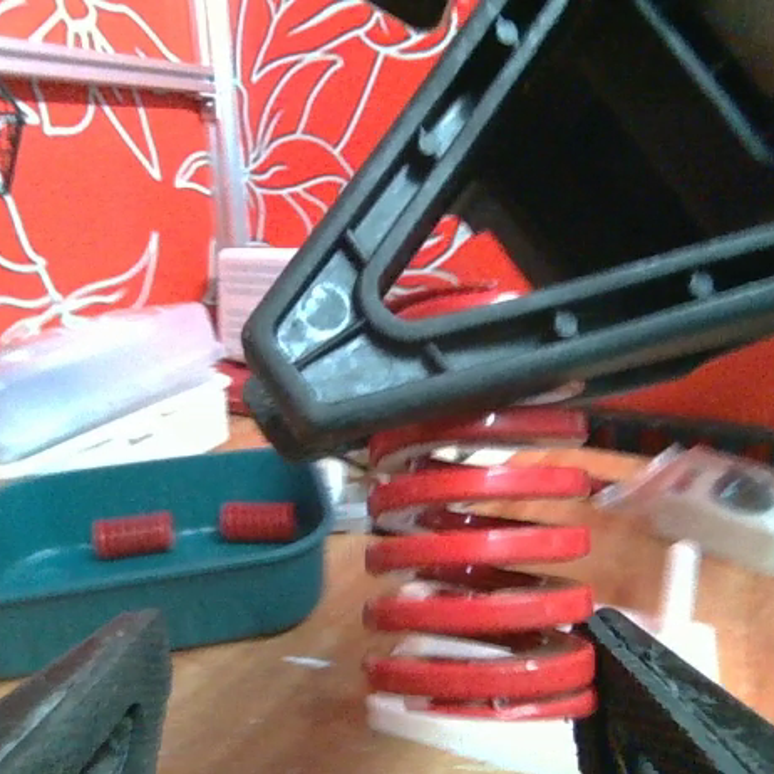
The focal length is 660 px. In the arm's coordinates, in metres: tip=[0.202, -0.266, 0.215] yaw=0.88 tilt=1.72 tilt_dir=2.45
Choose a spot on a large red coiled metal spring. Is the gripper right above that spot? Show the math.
Large red coiled metal spring: pixel (523, 619)
Where the gripper would land: (366, 639)
Gap right in the picture ≈ 0.019 m
Gap up in the picture ≈ -0.015 m (as if seen from straight overhead; perspective puts the point's pixel above the landing spot)
Picture right, in the arm's axes = (cos(yaw), sin(yaw)) = (cos(0.88), sin(0.88)) = (0.637, 0.771)
Picture up, in the arm's axes = (-sin(yaw), cos(yaw)) = (-0.771, 0.637)
Move = gap right · picture right + gap up · picture up = 0.019 · (0.637, 0.771) + (-0.015) · (-0.771, 0.637) = (0.024, 0.005) m
Target = tip + move = (0.202, -0.266) + (0.024, 0.005) = (0.226, -0.261) m
Distance to move = √(0.024² + 0.005²) = 0.025 m
Lined up (within 0.02 m)? 0.025 ≥ 0.02, so no
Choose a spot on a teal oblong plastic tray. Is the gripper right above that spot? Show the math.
Teal oblong plastic tray: pixel (27, 620)
Where the gripper would land: (366, 639)
Gap right in the picture ≈ -0.197 m
Gap up in the picture ≈ 0.223 m
Picture right, in the arm's axes = (cos(yaw), sin(yaw)) = (cos(0.88), sin(0.88)) = (0.637, 0.771)
Picture up, in the arm's axes = (-sin(yaw), cos(yaw)) = (-0.771, 0.637)
Move = gap right · picture right + gap up · picture up = -0.197 · (0.637, 0.771) + 0.223 · (-0.771, 0.637) = (-0.297, -0.010) m
Target = tip + move = (0.202, -0.266) + (-0.297, -0.010) = (-0.095, -0.276) m
Distance to move = √((-0.297)² + (-0.010)²) = 0.297 m
Lined up (within 0.02 m)? 0.297 ≥ 0.02, so no
